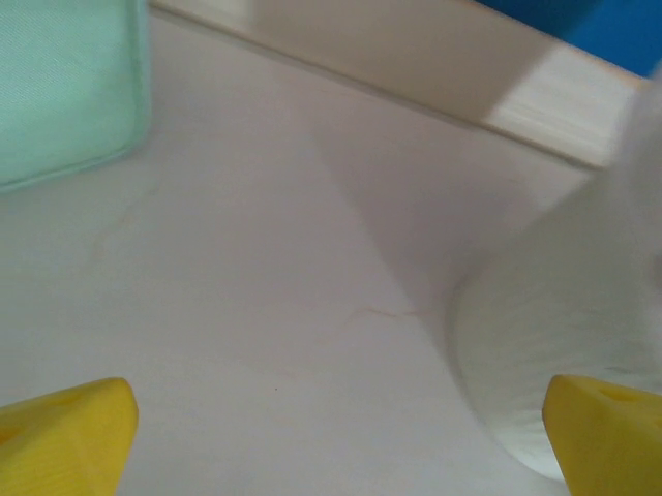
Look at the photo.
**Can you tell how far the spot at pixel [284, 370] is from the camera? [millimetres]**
316 millimetres or so.

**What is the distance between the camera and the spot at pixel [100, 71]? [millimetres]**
I'd estimate 265 millimetres.

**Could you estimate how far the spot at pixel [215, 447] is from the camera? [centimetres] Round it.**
About 28 centimetres from the camera.

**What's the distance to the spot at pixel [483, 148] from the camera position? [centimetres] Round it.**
It's 54 centimetres away.

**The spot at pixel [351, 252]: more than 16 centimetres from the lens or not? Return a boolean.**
true

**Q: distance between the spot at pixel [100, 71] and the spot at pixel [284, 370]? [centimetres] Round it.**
roughly 25 centimetres

